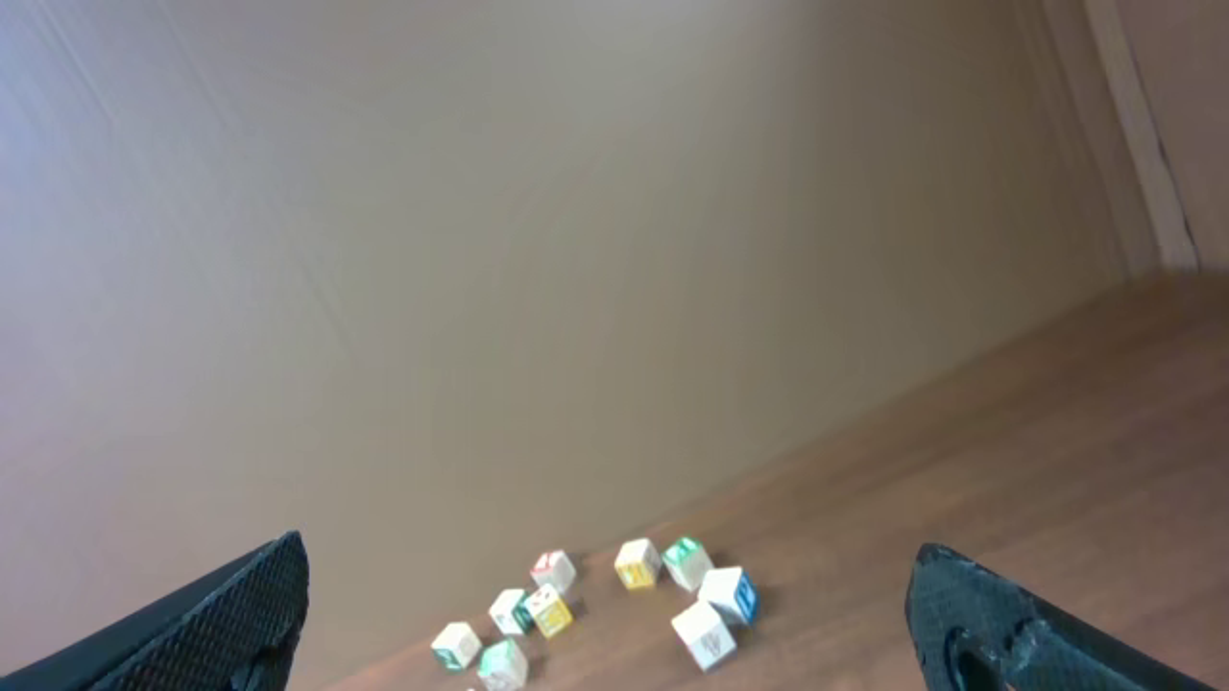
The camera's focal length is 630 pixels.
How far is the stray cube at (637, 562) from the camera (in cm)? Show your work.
True span ≈ 4.3 cm
Edge pixels: (637, 540), (637, 588)
Span in the image = 588 − 540 = 48 px
Distance from the camera = focal length × true span ÷ span in the image = 630 × 4.3 ÷ 48 = 56.4 cm
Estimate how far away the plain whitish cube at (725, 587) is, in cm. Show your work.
True span ≈ 4.2 cm
Edge pixels: (709, 574), (755, 612)
Span in the image = √((755 − 709)² + (612 − 574)²) = 60 px
Distance from the camera = focal length × true span ÷ span in the image = 630 × 4.2 ÷ 60 = 44.1 cm
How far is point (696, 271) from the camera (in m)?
0.625
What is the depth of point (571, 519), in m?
0.670
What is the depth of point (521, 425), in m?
0.648
